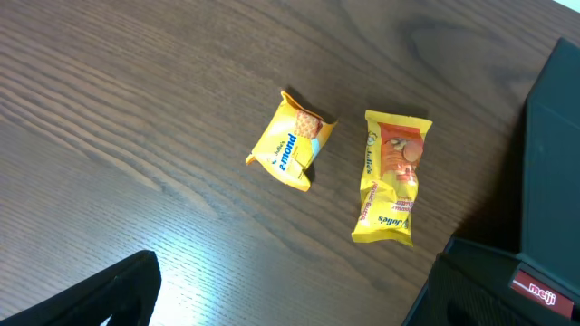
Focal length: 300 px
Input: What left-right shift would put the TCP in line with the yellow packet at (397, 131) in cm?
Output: right by 9.6 centimeters
